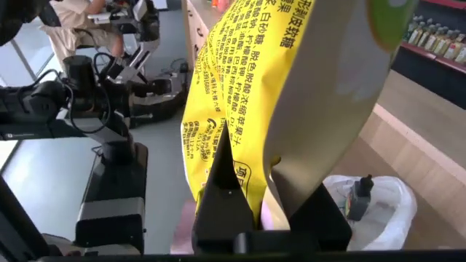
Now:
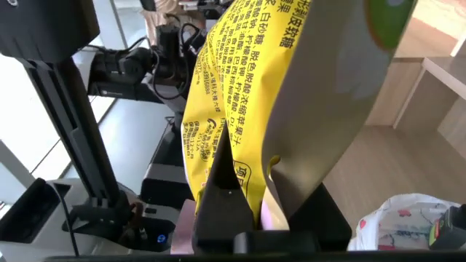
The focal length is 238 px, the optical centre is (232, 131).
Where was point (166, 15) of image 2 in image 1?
[75, 30]
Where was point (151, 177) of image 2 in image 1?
[87, 218]
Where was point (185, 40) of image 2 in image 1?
[100, 70]
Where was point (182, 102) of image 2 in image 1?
[108, 133]
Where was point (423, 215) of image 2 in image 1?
[339, 192]
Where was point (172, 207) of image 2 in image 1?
[119, 244]
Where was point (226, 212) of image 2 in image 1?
on the gripper
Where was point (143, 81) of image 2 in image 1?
[58, 117]
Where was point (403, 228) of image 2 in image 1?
hidden
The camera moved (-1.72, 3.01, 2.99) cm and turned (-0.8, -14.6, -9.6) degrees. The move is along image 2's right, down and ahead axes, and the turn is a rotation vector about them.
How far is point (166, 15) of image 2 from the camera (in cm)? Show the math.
Match in image 1: (75, 30)
Lens distortion: small
Corrected for the turn = (75, 30) rotated by (0.8, 14.6, 9.6) degrees = (166, 20)
Parallax in y = 20 - 15 = 5 px, too small to triangulate
Estimated depth ≈ 210.2 cm
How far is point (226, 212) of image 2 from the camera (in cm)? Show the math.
Match in image 1: it moves with the camera, so can't triangulate
Estimated depth ≈ 7.2 cm
